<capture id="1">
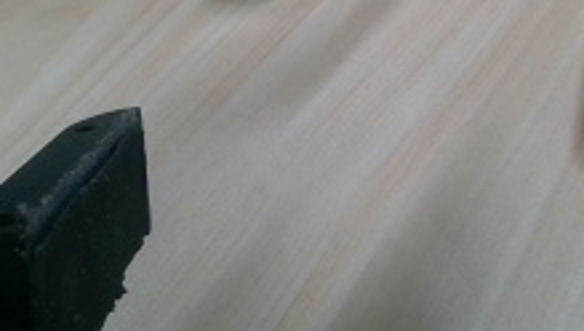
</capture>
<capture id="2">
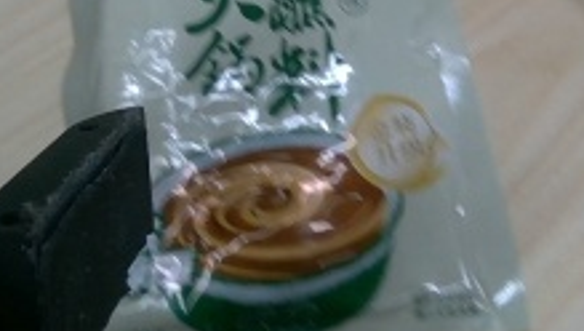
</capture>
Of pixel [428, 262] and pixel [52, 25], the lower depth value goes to pixel [428, 262].
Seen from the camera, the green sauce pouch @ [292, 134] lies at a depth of 16.4 cm.
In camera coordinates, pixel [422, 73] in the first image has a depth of 16.1 cm.
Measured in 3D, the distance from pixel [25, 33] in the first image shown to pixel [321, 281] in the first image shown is 10.4 cm.
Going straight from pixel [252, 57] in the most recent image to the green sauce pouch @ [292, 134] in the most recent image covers 2.8 cm.
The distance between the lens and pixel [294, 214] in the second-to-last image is 14.1 cm.
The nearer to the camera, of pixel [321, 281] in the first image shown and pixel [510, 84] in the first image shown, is pixel [321, 281] in the first image shown.
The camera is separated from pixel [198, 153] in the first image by 14.7 cm.
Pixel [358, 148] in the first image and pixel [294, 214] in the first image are 2.5 cm apart.
